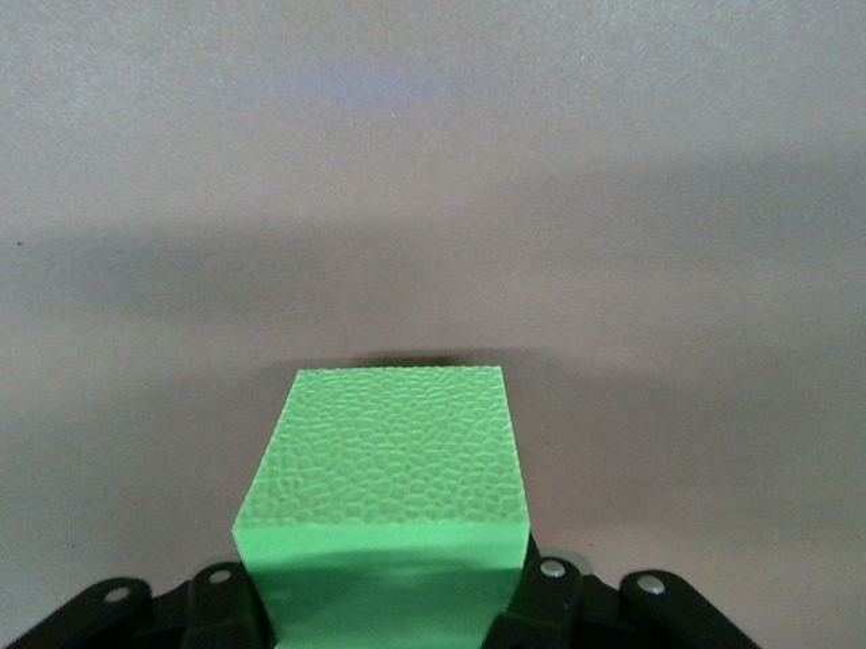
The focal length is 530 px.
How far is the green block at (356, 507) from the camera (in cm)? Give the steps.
Actual span ≈ 5.8 cm
Edge pixels: (242, 507), (525, 507)
Span in the image = 525 − 242 = 283 px
Distance = focal length × actual span / span in the image = 530 × 5.8 / 283 = 10.9 cm
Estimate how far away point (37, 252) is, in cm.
17.1
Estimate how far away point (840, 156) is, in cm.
15.7
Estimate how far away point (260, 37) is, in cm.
14.8
